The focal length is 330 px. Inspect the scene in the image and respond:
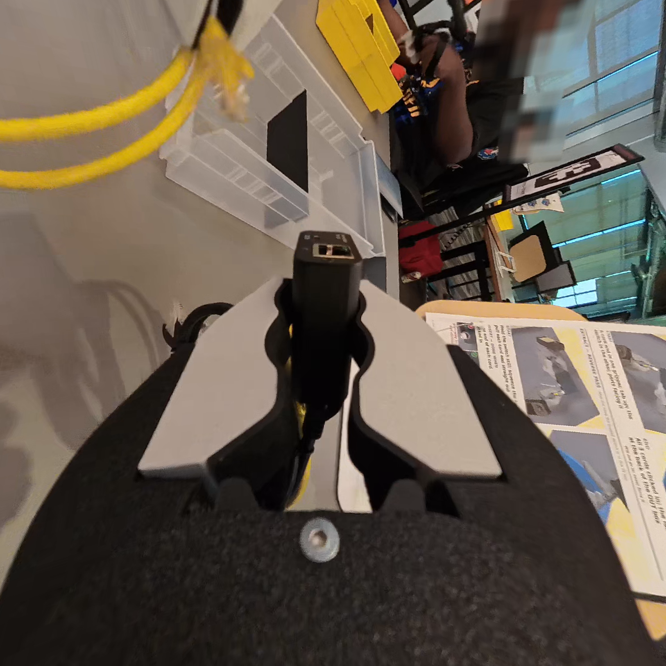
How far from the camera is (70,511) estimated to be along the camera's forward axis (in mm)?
56

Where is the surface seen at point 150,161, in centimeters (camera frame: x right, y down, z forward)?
(-17.7, -16.7, 30.4)

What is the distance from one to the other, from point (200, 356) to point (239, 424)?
0.085 feet

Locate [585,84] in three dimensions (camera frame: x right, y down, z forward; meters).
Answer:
(3.613, -3.581, 4.601)

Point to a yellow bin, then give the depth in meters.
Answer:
[360,41], 0.772 meters

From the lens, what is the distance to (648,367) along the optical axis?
41.5 cm

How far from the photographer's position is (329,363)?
0.364 feet

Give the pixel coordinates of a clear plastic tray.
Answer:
(270,173)

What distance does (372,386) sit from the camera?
0.267ft

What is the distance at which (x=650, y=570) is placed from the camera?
0.33 metres

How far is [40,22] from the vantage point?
242mm

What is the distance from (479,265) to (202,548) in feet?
9.69

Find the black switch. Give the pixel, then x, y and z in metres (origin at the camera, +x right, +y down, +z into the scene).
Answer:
(325,309), at (-0.002, -0.008, 0.101)

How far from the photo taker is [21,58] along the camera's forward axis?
9.02 inches

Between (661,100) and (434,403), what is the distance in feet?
22.18

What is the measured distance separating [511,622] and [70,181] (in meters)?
0.17

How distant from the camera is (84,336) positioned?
238 mm

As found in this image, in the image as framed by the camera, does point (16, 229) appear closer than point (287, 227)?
Yes

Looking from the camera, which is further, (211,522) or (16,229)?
(16,229)

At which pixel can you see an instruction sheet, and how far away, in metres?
[589, 428], 0.388 metres

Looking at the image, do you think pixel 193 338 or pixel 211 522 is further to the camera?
pixel 193 338
